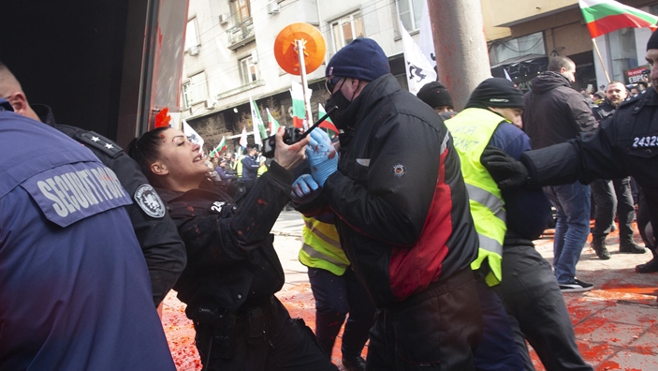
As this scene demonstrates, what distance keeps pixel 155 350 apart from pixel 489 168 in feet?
5.75

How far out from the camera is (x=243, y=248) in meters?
2.22

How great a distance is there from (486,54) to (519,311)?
3.05 m

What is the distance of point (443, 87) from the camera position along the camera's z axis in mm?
4207

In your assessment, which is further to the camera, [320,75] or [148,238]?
[320,75]

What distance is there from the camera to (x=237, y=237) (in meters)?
2.21

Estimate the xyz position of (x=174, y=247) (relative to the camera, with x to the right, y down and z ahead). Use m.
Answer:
(-0.53, 0.21, 2.04)

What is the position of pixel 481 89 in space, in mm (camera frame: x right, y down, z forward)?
(746, -467, 3142)

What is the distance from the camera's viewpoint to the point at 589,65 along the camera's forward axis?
1833 cm

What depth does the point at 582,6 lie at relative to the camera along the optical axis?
8227 millimetres

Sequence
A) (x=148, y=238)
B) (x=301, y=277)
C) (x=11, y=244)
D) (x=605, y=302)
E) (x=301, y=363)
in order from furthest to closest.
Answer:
(x=301, y=277)
(x=605, y=302)
(x=301, y=363)
(x=148, y=238)
(x=11, y=244)

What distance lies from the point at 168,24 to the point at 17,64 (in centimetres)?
133

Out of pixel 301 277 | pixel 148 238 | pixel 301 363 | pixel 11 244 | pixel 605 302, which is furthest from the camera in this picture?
pixel 301 277

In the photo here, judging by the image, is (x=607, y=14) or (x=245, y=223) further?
(x=607, y=14)

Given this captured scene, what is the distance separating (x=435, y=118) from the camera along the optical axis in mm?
2363

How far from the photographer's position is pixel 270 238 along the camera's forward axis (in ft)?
8.10

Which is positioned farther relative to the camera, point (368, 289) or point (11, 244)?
point (368, 289)

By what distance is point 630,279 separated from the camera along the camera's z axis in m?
5.92

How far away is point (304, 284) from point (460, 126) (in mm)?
4653

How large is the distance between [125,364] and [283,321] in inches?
52.9

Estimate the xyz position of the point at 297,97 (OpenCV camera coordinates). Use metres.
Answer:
(-0.64, -1.68, 12.03)

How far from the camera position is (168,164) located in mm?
2516

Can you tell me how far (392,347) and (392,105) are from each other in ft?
2.97
